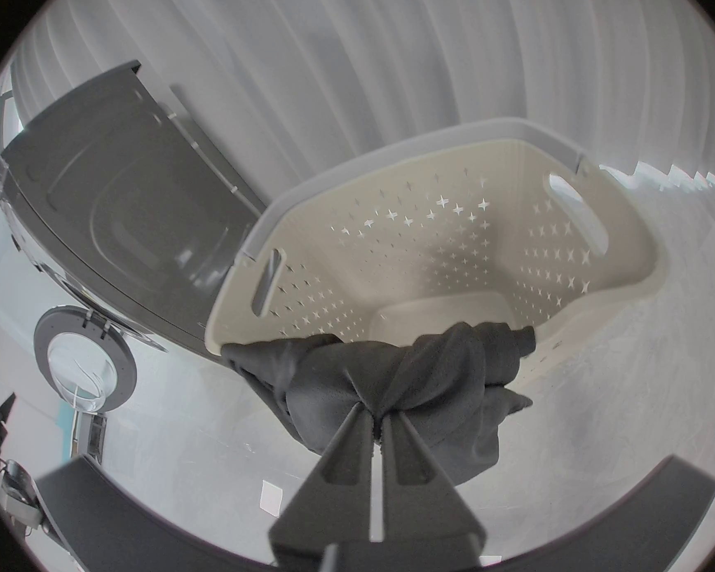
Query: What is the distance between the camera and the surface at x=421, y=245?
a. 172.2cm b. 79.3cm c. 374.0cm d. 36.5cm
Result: d
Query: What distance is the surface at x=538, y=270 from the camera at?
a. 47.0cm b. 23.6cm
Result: b
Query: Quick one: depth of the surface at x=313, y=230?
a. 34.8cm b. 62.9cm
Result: a
